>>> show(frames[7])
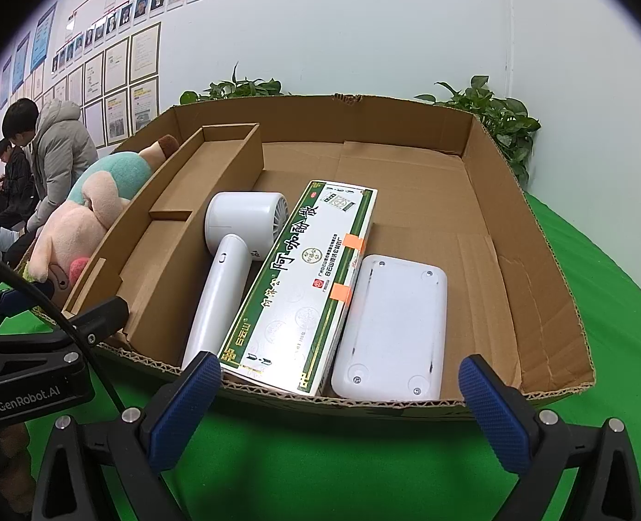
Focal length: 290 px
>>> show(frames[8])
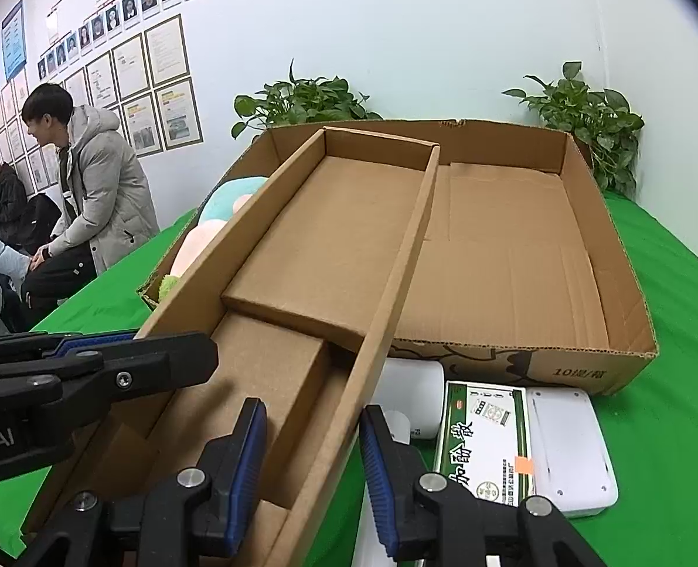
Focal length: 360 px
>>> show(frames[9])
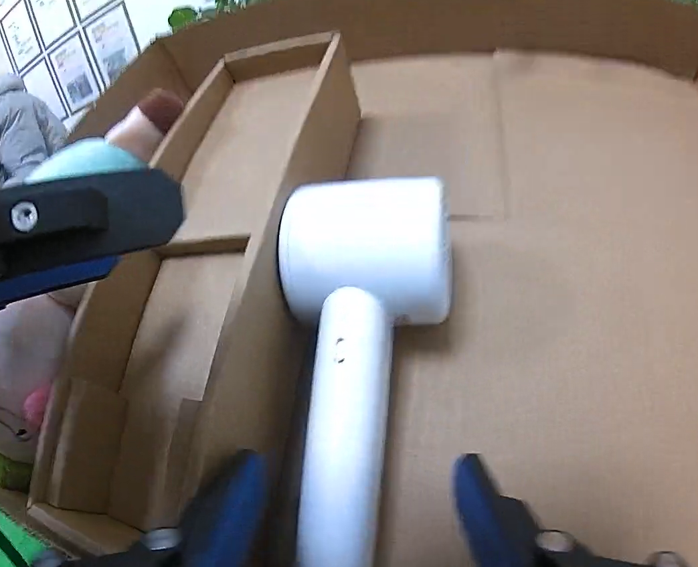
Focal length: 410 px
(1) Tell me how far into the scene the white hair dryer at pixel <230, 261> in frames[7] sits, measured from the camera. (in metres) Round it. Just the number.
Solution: 0.19
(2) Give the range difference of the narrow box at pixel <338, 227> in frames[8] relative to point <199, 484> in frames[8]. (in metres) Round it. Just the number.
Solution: 0.11
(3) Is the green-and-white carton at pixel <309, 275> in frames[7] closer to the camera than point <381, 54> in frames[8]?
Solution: yes
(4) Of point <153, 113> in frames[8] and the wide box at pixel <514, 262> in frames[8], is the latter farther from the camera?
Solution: no
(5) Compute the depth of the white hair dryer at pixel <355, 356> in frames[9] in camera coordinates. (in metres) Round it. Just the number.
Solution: 0.13
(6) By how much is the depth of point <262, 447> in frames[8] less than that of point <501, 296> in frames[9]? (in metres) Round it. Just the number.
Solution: 0.07
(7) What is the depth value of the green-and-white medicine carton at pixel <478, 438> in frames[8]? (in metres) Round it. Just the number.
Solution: 0.20
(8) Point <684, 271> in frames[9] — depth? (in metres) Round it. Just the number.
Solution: 0.15
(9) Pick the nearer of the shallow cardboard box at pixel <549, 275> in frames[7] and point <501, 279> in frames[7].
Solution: shallow cardboard box at pixel <549, 275> in frames[7]
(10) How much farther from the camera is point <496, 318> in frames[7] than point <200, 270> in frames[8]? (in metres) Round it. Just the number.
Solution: 0.05
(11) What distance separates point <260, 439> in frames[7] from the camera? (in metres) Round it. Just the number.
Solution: 0.15
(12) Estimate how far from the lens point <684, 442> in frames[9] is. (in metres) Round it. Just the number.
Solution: 0.11
